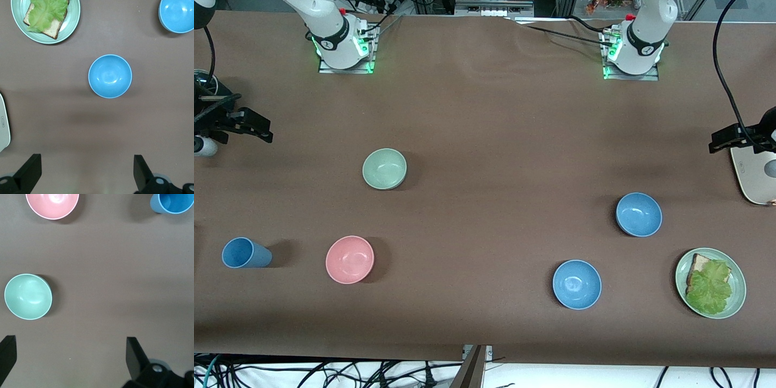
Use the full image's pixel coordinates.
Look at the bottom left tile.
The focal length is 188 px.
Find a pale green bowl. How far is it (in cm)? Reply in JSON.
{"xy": [28, 296], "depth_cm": 57.8}
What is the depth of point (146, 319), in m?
0.575
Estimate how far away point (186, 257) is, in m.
0.534
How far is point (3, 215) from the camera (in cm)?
53.6
